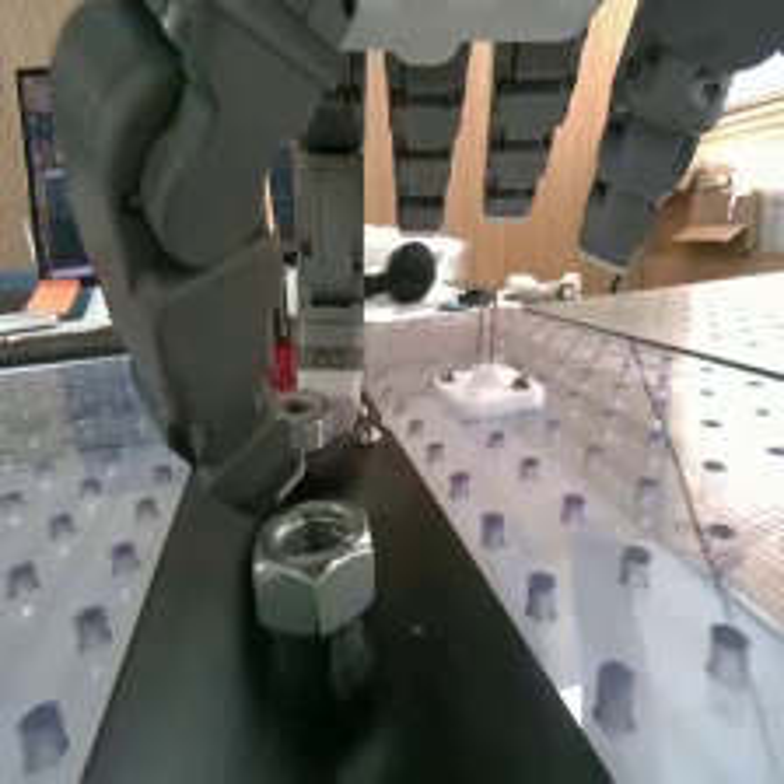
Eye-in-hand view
Q: Suppose the gripper picks items starting from the bottom of the frame and working up. Which of the monitor or the hex nut at pixel [313, 565] does it pick first?
A: the hex nut
Q: If a sheet were pulled sideways across the picture so it covered the hex nut at pixel [313, 565] before the monitor, which side would it come from, right or left?
A: right
Q: Which direction, right or left, is a sideways-moving arm going if it passes over the monitor before the hex nut at pixel [313, 565]?
A: right
Q: If you crop this photo from the top edge downward, is the hex nut at pixel [313, 565] the last of the two to be cut away, compared with the monitor?
A: yes
Q: If the monitor and the hex nut at pixel [313, 565] were towed in a line straight toward the camera, would the monitor be in front?
A: no
